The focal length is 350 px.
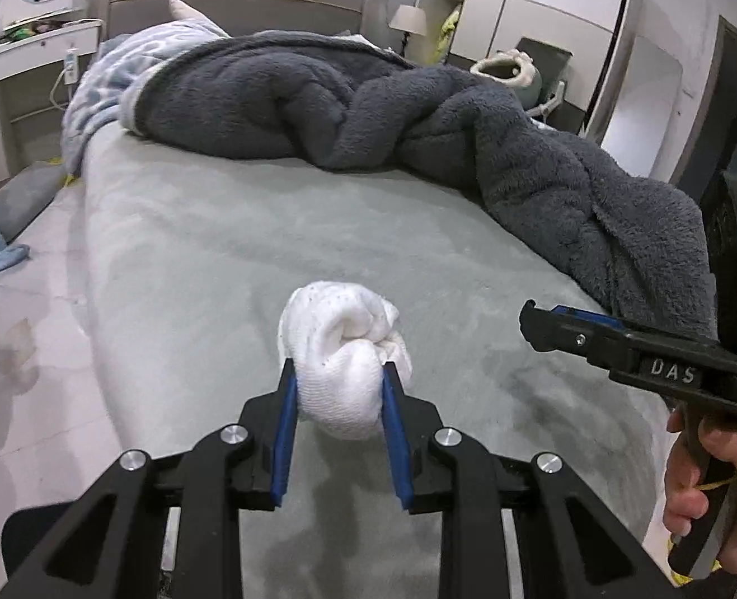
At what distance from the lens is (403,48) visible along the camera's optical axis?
197.7cm

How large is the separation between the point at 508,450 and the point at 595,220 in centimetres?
31.0

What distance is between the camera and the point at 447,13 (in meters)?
1.966

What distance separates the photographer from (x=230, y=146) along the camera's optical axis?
0.362 meters

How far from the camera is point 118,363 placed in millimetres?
188

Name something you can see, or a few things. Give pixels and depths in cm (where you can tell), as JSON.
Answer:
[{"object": "white balled-up cloth wad", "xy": [342, 355], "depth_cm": 11.7}, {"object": "grey-green bed", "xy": [242, 249], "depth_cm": 26.2}, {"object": "floor", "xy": [18, 350]}, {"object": "rumpled dark grey fleece blanket", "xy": [454, 137], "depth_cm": 38.6}]

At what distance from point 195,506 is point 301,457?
0.114 m

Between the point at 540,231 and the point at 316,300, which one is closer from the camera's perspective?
the point at 316,300

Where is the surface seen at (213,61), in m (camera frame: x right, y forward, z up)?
(-0.195, 0.333, 0.309)

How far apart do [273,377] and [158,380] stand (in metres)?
0.073

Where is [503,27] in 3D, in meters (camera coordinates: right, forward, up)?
(0.923, 1.569, 1.722)

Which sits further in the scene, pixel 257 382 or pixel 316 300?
pixel 257 382

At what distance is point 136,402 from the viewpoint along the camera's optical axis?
0.170m

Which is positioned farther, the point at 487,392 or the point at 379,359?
the point at 487,392

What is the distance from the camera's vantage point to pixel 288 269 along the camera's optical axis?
25.6 centimetres

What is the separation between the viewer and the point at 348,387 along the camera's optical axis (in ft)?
0.370

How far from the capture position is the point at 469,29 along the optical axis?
174.5cm

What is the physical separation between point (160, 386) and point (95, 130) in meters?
0.598
